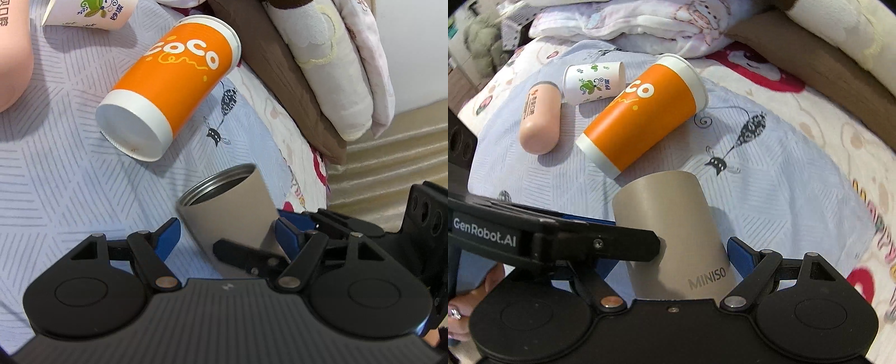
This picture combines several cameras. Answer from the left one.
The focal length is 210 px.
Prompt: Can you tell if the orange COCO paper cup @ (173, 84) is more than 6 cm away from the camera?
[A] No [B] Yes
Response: [B]

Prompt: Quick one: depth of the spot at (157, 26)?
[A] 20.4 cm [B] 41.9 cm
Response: [A]

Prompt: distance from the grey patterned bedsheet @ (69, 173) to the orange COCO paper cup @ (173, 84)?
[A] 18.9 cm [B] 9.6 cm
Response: [B]

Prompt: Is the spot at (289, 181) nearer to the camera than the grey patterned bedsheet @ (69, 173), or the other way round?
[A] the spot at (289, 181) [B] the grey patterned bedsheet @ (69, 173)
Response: [B]

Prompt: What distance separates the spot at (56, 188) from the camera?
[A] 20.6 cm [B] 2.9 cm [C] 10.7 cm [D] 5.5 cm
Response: [C]

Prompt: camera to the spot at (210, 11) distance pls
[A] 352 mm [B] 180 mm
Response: [A]

